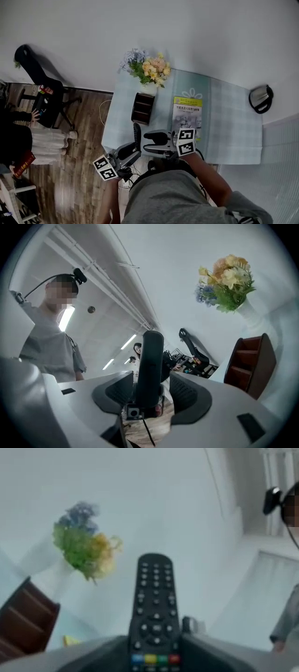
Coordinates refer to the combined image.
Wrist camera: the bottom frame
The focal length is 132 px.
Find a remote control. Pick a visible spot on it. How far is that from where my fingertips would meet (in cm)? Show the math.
Where the fingertips would meet: pixel (163, 631), depth ≈ 11.0 cm
Remote control: pixel (155, 609), depth ≈ 10.9 cm
Forward = object depth − fingertip depth = 10.9 − 11.0 = -0.1 cm
Right of the fingertips ≈ -0.7 cm
Down from the fingertips ≈ -2.0 cm
Straight-line distance = √(forward² + right² + down²) = √((-0.1)² + (-0.7)² + (-2.0)²) = 2.1 cm
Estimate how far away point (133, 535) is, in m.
0.67
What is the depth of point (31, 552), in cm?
41.3
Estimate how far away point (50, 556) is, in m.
0.47
